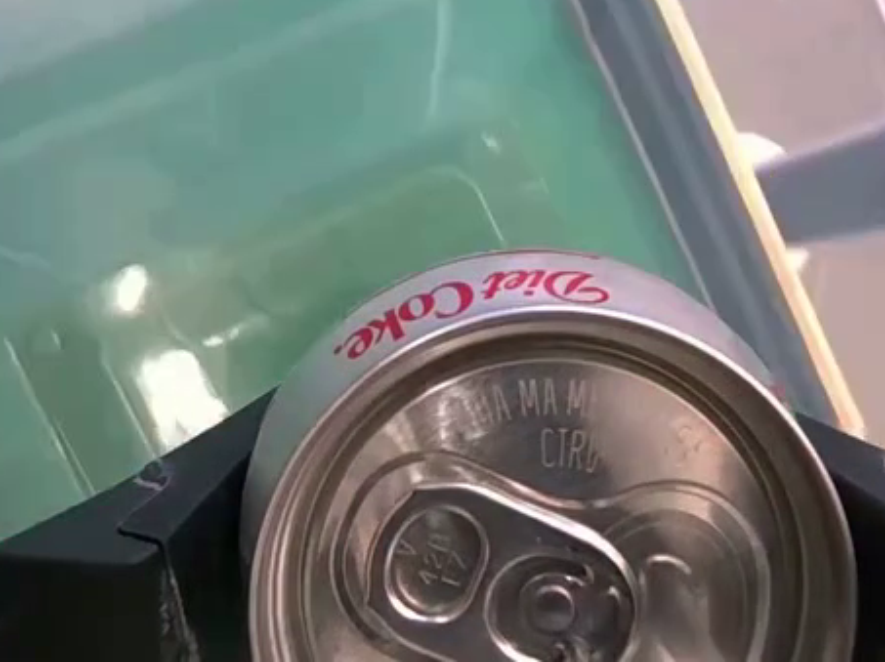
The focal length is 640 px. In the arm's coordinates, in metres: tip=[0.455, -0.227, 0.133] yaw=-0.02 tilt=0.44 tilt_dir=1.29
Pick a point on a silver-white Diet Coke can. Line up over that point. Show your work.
Silver-white Diet Coke can: pixel (546, 506)
Spot straight below the gripper: (516, 417)
Gap right in the picture ≈ -0.007 m (measured in the arm's xy plane; from this camera angle, the point appears right of the landing spot)
Gap up in the picture ≈ -0.003 m
Picture right, in the arm's axes = (cos(yaw), sin(yaw)) = (cos(-0.02), sin(-0.02)) = (1.000, -0.020)
Picture up, in the arm's axes = (-sin(yaw), cos(yaw)) = (0.020, 1.000)
Move = gap right × picture right + gap up × picture up = -0.007 × (1.000, -0.020) + (-0.003) × (0.020, 1.000) = (-0.007, -0.003) m
Target = tip + move = (0.455, -0.227) + (-0.007, -0.003) = (0.448, -0.230) m
Length of the move = √((-0.007)² + (-0.003)²) = 0.008 m
Already lined up (within 0.02 m)? 0.008 < 0.02, so yes
